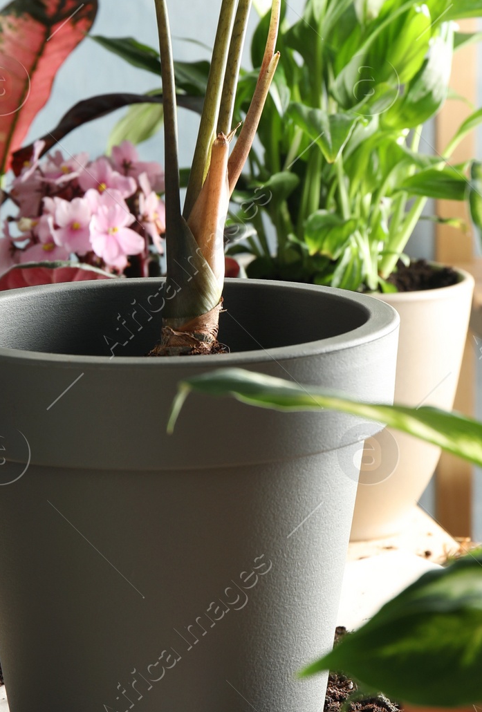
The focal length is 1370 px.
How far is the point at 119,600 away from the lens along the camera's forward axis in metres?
0.61

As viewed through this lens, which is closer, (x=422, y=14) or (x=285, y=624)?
(x=285, y=624)

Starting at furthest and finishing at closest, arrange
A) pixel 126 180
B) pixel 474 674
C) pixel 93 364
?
pixel 126 180 > pixel 93 364 > pixel 474 674

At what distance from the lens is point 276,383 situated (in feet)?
1.35

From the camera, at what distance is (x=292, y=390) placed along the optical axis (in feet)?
1.33

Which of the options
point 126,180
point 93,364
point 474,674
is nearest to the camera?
point 474,674

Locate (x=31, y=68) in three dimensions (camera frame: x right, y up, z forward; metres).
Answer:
(-0.17, 0.23, 1.06)

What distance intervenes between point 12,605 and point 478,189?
32cm

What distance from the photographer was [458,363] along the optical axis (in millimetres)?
1043

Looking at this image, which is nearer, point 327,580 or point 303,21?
point 327,580

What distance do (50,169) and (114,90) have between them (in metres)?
0.53

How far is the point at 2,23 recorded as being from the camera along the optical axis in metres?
1.06

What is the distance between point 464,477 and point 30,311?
0.88 metres

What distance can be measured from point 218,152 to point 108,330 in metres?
0.16

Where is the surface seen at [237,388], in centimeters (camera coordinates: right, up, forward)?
(0, -1, 40)

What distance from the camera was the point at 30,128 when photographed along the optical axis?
1.23m

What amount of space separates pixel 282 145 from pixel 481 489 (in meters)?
0.72

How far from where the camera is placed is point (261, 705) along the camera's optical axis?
64 centimetres

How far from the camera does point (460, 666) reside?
396 millimetres

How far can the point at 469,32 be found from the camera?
1.33 m

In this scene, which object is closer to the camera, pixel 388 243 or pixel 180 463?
pixel 180 463

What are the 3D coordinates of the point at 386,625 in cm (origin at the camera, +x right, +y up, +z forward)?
(4, -8, 40)

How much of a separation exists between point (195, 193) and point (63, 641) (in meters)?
0.22
